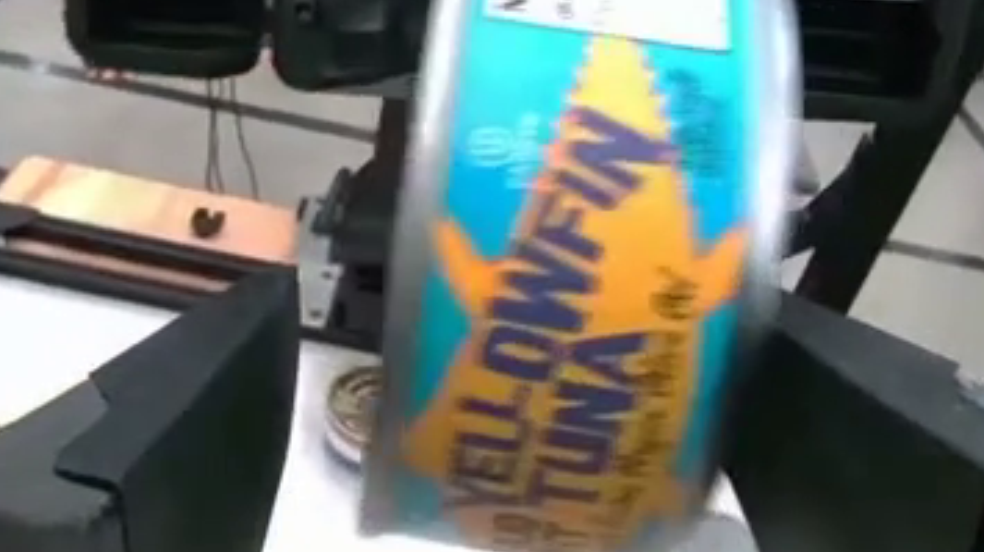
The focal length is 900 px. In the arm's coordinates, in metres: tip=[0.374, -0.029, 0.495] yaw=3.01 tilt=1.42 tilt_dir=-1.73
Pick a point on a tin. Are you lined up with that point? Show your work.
Tin: at (586, 214)
Going straight down, the gripper lands at: (495, 321)
Gap right in the image ≈ 0.000 m
Gap up in the image ≈ -0.022 m, ignoring height (the point only appears above the landing spot because of the viewpoint)
Image right, in the arm's axes = (cos(yaw), sin(yaw)) = (cos(3.01), sin(3.01)) = (-0.991, 0.131)
Image up, in the arm's axes = (-sin(yaw), cos(yaw)) = (-0.131, -0.991)
Move = gap right * image right + gap up * image up = 0.000 * (-0.991, 0.131) + (-0.022) * (-0.131, -0.991) = (0.003, 0.022) m
New position = tip + move = (0.374, -0.029) + (0.003, 0.022) = (0.377, -0.007) m
Distance to move = sqrt(0.003^2 + 0.022^2) = 0.022 m
Lined up (within 0.02 m)? 0.022 >= 0.02, so no
